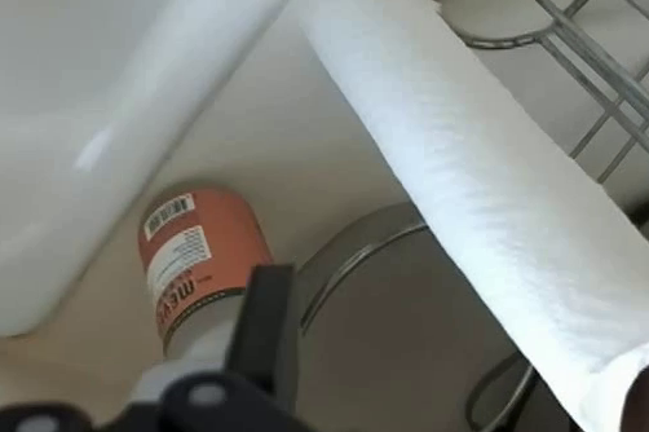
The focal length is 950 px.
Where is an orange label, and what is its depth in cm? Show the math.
Location: (199, 230)
Edge pixels: (148, 280), (252, 212)
Size in the image = sqrt((252 - 148)**2 + (280 - 212)**2) = 124 px
Real size ~ 6.5 cm
Depth = focal length * real size / size in the image = 950 * 6.5 / 124 = 49.8 cm
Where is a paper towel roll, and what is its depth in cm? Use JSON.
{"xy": [603, 311], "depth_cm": 31.1}
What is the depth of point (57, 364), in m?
0.556
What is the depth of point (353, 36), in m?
0.440
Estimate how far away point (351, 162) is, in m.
0.552
